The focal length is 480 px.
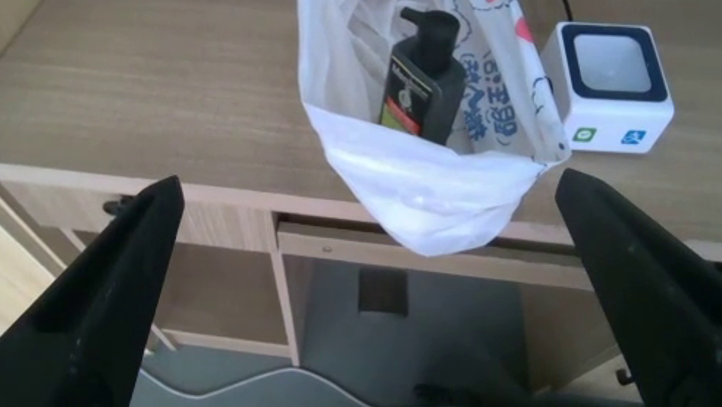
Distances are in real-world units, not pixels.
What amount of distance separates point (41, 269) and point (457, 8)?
2.033 feet

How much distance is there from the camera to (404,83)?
0.403m

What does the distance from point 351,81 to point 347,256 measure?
19.7 cm

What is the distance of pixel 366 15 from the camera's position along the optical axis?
554mm

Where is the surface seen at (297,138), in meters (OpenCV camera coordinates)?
(-0.062, -0.061, 0.460)

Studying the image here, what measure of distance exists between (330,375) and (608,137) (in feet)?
2.481

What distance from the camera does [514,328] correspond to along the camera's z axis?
1.113m

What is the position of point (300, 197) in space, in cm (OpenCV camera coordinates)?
(-5.5, -0.5, 42.4)

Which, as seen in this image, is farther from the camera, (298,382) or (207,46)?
(298,382)

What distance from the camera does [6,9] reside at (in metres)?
0.494

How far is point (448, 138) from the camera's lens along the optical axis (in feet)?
1.465

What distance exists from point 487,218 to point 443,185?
58mm

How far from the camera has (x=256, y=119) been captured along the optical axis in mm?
469

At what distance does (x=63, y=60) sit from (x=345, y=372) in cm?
79.1

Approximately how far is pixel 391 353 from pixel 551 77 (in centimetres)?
73.7

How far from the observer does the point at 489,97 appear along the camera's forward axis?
448mm

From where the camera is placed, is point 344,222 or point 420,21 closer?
point 420,21

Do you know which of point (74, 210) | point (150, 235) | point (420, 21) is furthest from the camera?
point (74, 210)

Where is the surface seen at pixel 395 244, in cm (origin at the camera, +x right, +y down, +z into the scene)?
(3.4, 4.4, 51.7)

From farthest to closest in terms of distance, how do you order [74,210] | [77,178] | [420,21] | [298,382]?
[298,382], [74,210], [77,178], [420,21]

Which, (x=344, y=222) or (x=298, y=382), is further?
(x=298, y=382)

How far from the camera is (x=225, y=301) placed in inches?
37.49

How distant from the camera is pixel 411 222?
1.210 ft
